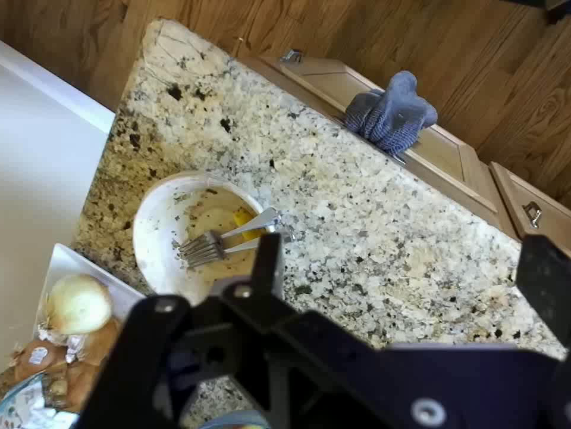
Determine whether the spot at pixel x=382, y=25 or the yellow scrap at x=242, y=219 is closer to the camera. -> yellow scrap at x=242, y=219
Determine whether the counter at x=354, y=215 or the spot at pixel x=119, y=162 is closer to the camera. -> counter at x=354, y=215
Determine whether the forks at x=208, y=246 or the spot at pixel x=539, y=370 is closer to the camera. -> spot at pixel x=539, y=370
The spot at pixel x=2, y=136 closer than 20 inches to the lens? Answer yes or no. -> No.
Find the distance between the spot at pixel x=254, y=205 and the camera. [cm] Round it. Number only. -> 52
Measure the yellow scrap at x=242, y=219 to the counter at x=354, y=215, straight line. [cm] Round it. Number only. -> 15
